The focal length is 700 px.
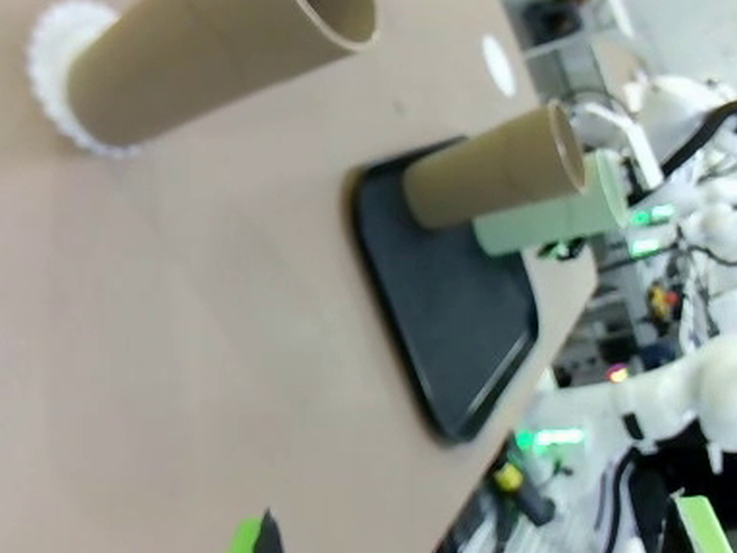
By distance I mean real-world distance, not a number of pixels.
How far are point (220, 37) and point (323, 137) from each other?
27.4cm

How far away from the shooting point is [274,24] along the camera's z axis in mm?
284

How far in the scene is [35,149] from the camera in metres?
0.332

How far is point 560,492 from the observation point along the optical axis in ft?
3.625

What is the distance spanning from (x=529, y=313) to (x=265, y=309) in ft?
1.552

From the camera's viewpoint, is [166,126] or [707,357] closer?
[166,126]

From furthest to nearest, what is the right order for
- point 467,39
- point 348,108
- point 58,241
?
1. point 467,39
2. point 348,108
3. point 58,241

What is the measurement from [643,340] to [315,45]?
2.498 m

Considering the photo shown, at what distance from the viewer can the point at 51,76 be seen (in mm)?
348

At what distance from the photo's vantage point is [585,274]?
44.99 inches

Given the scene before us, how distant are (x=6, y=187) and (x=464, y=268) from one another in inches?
19.59

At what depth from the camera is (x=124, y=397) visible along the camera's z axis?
0.344 m

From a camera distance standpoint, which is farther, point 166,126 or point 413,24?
point 413,24

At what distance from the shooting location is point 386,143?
0.657m

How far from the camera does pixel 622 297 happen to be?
2571 millimetres

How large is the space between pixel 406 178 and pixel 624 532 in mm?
983

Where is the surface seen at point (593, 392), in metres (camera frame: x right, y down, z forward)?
(0.370, 0.192, 1.110)

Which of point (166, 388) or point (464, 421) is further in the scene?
point (464, 421)

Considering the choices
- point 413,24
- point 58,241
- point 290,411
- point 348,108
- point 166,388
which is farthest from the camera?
point 413,24

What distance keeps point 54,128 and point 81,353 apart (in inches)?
4.76

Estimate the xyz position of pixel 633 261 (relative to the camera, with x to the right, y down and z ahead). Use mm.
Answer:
(929, -56, 2346)

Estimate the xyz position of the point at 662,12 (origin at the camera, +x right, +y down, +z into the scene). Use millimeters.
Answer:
(2073, -1902, 4465)

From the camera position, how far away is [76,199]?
0.348 meters
